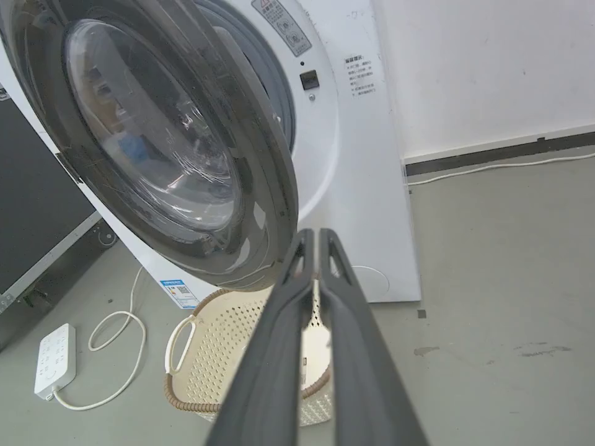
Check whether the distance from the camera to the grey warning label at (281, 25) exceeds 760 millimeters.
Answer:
no
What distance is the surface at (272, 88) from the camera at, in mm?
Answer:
419 millimeters
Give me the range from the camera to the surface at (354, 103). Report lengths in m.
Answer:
0.388 meters
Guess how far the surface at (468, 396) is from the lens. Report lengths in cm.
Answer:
46.9 centimeters
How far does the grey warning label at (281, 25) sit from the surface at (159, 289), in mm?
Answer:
871 millimeters
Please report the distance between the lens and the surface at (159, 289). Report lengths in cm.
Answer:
98.1 centimeters
